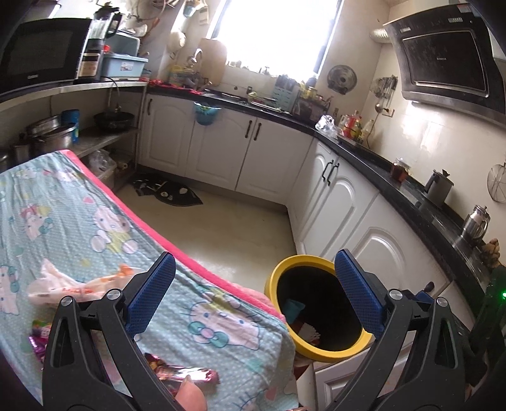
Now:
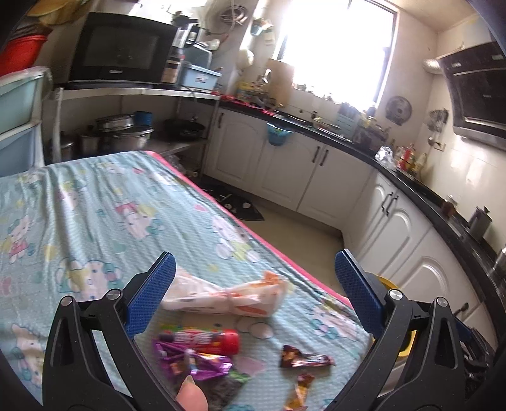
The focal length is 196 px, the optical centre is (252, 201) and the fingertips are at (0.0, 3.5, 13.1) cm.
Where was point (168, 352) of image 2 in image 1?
[38, 346]
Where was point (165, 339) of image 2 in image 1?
[35, 333]
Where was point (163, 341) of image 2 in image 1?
[34, 335]
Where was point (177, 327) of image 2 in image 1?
[44, 323]
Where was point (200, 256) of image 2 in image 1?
[75, 251]
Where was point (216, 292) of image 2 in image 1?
[70, 288]
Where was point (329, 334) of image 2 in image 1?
[215, 341]
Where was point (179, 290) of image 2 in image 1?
[40, 286]
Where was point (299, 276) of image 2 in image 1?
[180, 267]
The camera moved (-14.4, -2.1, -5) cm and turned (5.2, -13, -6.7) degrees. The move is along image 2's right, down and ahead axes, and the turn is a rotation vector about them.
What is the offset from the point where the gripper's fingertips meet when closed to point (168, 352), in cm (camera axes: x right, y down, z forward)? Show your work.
Same point in image 1: (38, 346)
Lens distortion: too large to triangulate
Depth by eye ≈ 14.1 cm
Right of the camera ≈ -8.6 cm
Down from the camera ≈ 15.6 cm
Offset = (right, down, depth) - fingertips = (-8.6, 15.6, 14.1) - (0.0, 3.5, 13.1) = (-8.6, 12.1, 1.0) cm
If I closed now, would that point be between the fingertips? no
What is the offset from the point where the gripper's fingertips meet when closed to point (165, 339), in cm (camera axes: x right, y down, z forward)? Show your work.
Same point in image 1: (35, 333)
Lens distortion: too large to triangulate
Depth by eye ≈ 15.4 cm
Right of the camera ≈ -9.3 cm
Down from the camera ≈ 14.7 cm
Offset = (right, down, depth) - fingertips = (-9.3, 14.7, 15.4) - (0.0, 3.5, 13.1) = (-9.3, 11.2, 2.3) cm
If I closed now, would that point be between the fingertips? no
